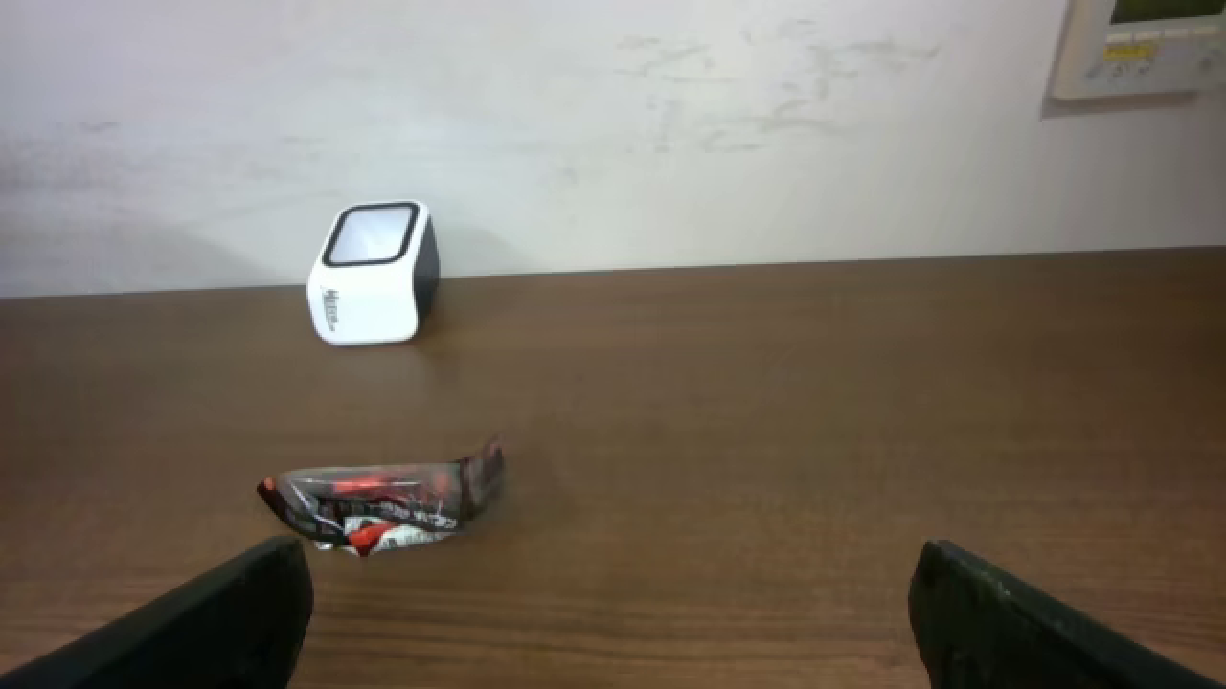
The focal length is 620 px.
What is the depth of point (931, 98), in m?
0.528
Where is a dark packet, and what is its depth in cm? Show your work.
Location: (368, 510)
Opposite edges: (283, 520), (501, 486)
Span in pixels = sqrt((501 - 283)^2 + (520 - 486)^2) = 221 px
Physical span ≈ 11.5 cm
Depth = focal length * physical span / span in pixels = 620 * 11.5 / 221 = 32.3 cm
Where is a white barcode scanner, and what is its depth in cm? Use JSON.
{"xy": [372, 284], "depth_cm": 50.3}
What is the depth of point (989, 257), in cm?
58.8
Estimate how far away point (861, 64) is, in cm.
51.9
